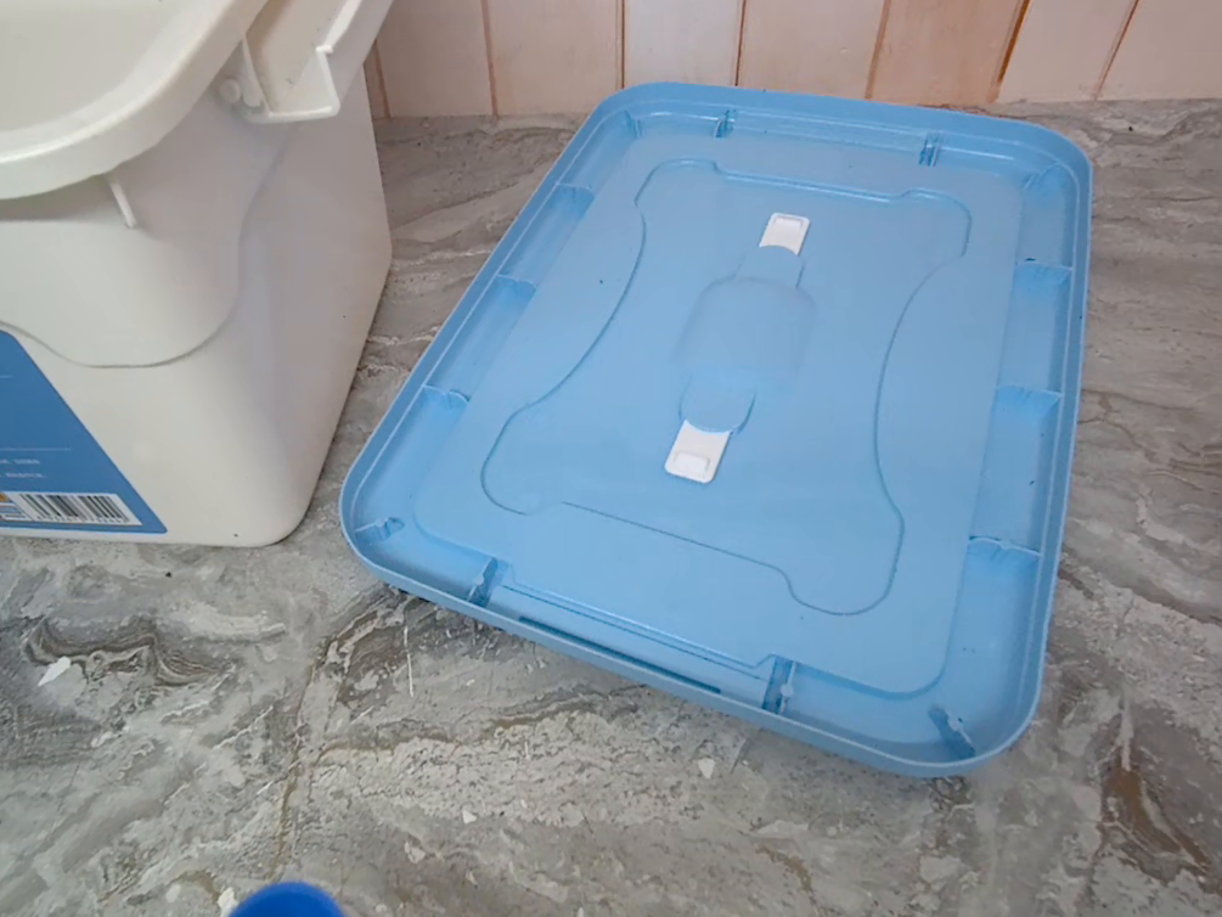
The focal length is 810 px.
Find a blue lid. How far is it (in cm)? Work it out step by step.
Location: (720, 454)
Edges: (415, 368), (1069, 463)
Size in pixels = √((1069 - 415)² + (463 - 368)²) = 661 px
Real size ≈ 25.4 cm
Depth = focal length × real size / size in pixels = 810 × 25.4 / 661 = 31.1 cm
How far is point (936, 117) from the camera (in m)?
0.41
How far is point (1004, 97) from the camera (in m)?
0.44
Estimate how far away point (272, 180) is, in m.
0.26
